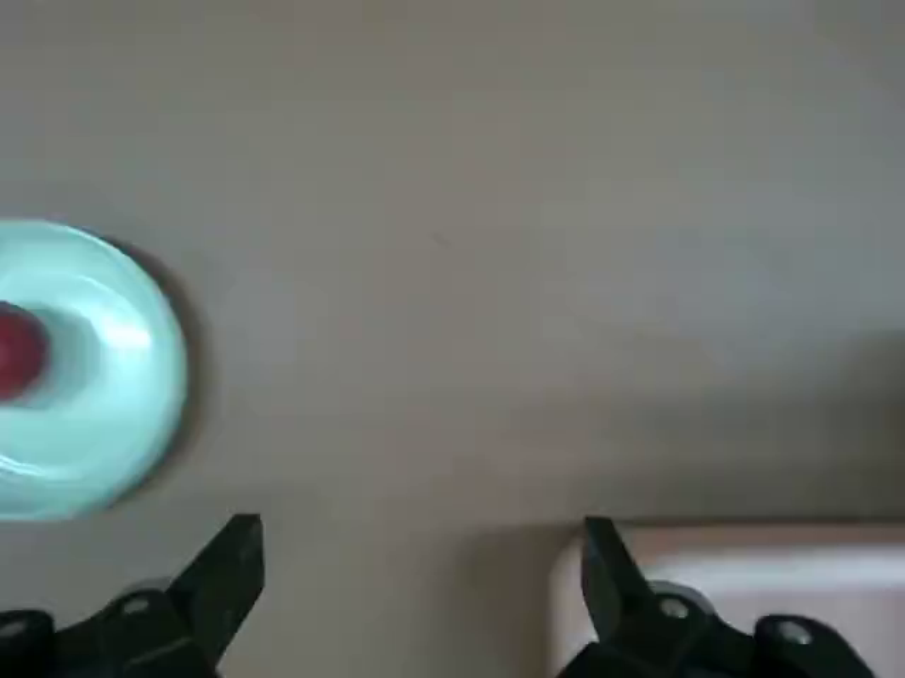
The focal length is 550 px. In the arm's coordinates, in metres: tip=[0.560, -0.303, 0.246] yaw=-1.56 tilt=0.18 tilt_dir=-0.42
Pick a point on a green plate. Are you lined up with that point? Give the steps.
Green plate: at (82, 437)
Where the gripper would land: (423, 429)
Offset right in the picture ≈ -0.235 m
Offset up in the picture ≈ -0.002 m
Picture right, in the arm's axes = (cos(yaw), sin(yaw)) = (cos(-1.56), sin(-1.56)) = (0.011, -1.000)
Picture up, in the arm's axes = (-sin(yaw), cos(yaw)) = (1.000, 0.011)
Move = offset right × picture right + offset up × picture up = -0.235 × (0.011, -1.000) + (-0.002) × (1.000, 0.011) = (-0.005, 0.235) m
Goal = tip + move = (0.560, -0.303) + (-0.005, 0.235) = (0.555, -0.068) m
Length of the move = √((-0.005)² + 0.235²) = 0.235 m
Lined up (within 0.02 m)? 0.235 ≥ 0.02, so no
